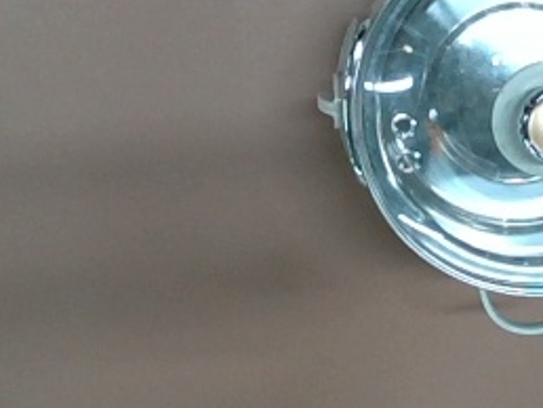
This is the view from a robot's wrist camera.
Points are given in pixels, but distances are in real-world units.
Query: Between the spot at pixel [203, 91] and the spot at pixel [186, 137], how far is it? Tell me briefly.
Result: I'd say 4.0 cm.
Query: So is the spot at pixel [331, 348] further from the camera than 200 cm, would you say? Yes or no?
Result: no
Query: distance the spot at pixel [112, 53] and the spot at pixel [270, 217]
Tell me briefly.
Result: They're about 17.7 cm apart.
